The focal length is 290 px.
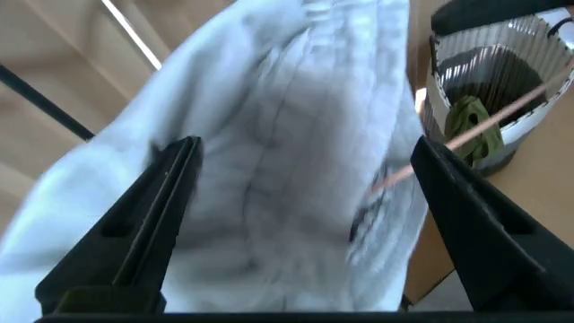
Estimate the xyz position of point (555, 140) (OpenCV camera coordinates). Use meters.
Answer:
(1.043, -0.079, 1.144)

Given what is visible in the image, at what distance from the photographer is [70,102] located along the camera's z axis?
0.64 meters

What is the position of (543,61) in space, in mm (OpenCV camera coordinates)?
(796, -308, 914)

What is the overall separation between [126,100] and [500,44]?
126.3 centimetres

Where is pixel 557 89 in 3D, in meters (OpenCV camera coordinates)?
(0.719, -0.190, 0.784)

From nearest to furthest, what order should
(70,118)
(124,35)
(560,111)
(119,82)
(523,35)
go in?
(70,118), (124,35), (119,82), (523,35), (560,111)

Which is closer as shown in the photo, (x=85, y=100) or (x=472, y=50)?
(x=85, y=100)

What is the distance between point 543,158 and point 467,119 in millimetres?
637

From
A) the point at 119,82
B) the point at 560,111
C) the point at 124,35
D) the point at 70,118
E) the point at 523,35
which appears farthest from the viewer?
the point at 560,111

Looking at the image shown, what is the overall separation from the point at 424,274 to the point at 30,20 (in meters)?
1.23

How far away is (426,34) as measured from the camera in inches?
43.47

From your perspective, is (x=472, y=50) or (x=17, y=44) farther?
(x=472, y=50)

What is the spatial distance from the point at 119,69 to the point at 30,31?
0.16m

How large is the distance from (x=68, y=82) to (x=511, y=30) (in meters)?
1.33

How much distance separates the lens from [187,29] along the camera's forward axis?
0.70 meters

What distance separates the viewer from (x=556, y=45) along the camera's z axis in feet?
2.79

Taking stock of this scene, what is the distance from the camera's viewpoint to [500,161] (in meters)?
1.02

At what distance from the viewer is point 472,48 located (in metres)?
1.11

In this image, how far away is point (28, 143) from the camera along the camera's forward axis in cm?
65.3

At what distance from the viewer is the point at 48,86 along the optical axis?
59.4 cm

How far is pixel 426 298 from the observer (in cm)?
93.7

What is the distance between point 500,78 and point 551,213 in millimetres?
522

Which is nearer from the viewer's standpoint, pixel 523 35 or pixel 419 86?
pixel 523 35
